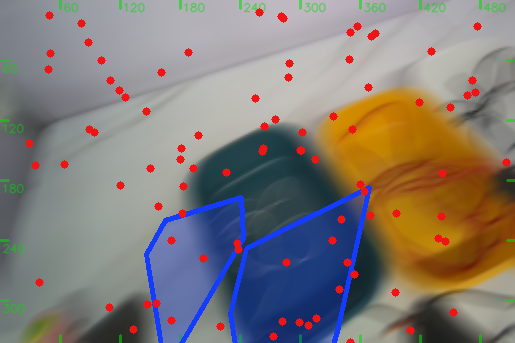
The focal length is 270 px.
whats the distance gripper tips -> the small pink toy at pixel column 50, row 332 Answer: Looks like 328 millimeters.
